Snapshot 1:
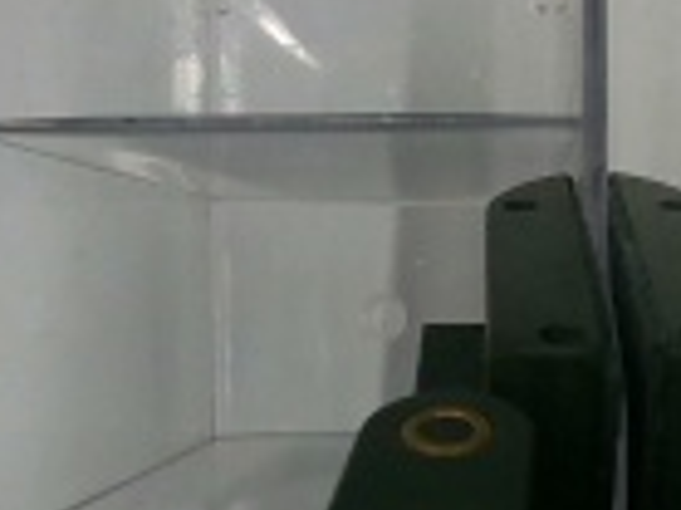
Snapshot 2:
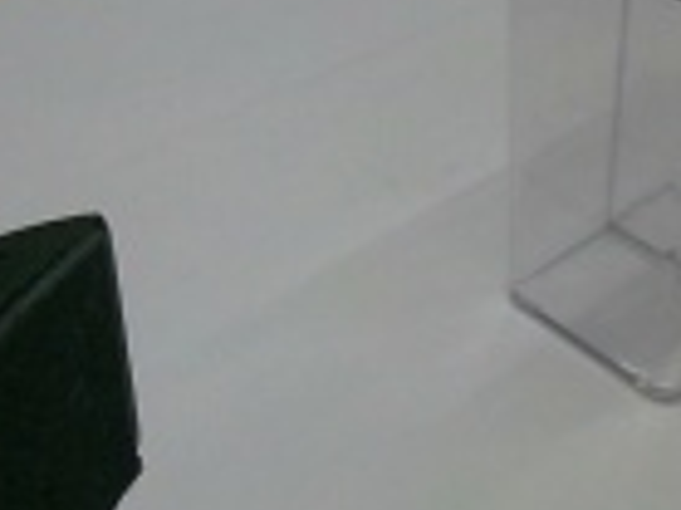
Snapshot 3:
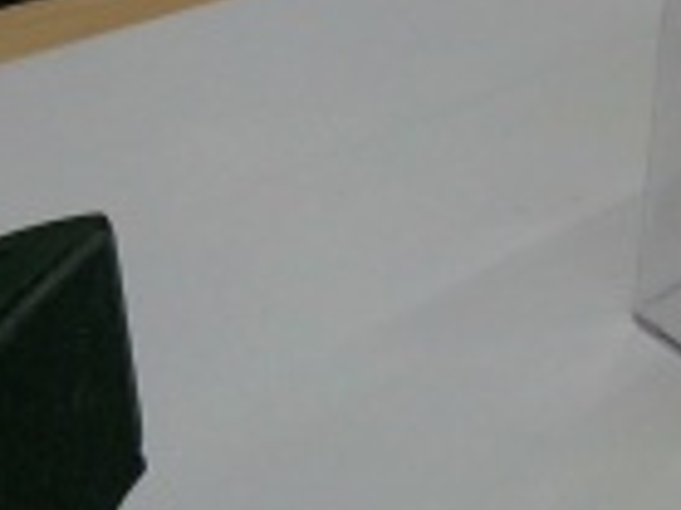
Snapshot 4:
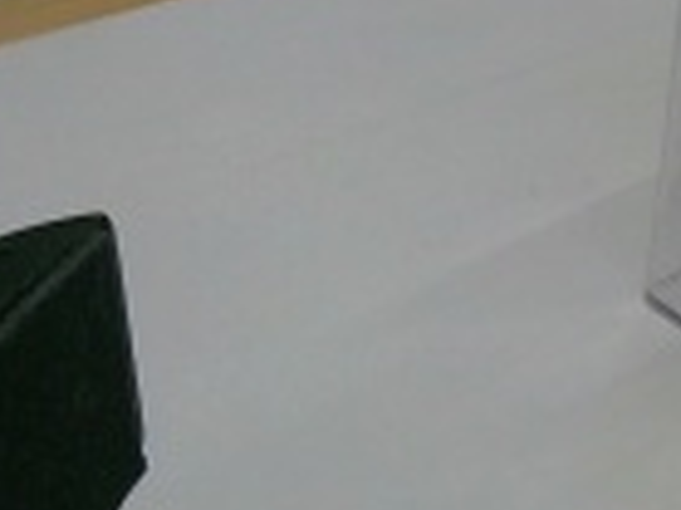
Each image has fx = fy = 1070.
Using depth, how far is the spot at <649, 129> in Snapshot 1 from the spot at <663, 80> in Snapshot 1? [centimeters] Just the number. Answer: 1.1
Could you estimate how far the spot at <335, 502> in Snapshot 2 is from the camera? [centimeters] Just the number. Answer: 23.7
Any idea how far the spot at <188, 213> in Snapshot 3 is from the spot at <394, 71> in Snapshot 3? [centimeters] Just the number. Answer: 11.7
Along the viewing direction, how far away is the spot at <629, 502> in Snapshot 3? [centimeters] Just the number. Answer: 24.1
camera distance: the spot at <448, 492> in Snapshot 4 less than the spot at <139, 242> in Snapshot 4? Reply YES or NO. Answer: YES.
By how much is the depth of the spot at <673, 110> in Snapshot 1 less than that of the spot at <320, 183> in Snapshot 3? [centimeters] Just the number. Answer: 15.0
